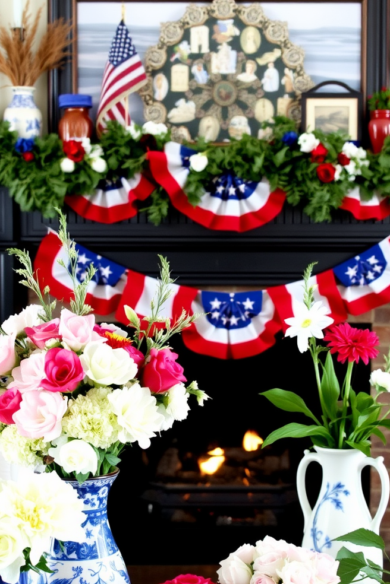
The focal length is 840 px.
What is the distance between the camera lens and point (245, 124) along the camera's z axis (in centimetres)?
322

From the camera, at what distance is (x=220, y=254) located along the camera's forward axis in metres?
3.14

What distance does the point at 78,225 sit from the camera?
10.2 ft

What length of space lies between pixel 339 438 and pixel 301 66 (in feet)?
7.09

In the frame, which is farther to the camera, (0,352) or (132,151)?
(132,151)

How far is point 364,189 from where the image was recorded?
3011mm

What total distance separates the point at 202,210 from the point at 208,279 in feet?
0.88

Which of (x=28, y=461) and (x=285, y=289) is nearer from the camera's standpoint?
(x=28, y=461)

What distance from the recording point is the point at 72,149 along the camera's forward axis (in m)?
2.95

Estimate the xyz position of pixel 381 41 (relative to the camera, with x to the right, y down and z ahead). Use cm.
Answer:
(71, -95, 323)

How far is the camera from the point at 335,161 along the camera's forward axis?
9.69 feet

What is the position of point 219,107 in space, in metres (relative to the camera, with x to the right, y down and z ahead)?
(0.09, -0.71, 3.24)

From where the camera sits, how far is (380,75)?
3.21 m

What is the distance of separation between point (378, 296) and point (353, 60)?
91 cm

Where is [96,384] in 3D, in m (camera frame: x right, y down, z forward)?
(-0.13, 0.12, 1.07)

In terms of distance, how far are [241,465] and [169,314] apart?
74 cm

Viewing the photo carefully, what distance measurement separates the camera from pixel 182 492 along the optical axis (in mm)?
3358

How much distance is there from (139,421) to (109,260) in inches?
83.9

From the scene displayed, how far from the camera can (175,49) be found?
10.7 feet

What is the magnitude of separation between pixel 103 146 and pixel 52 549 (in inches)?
84.7

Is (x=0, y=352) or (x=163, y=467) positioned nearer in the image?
(x=0, y=352)
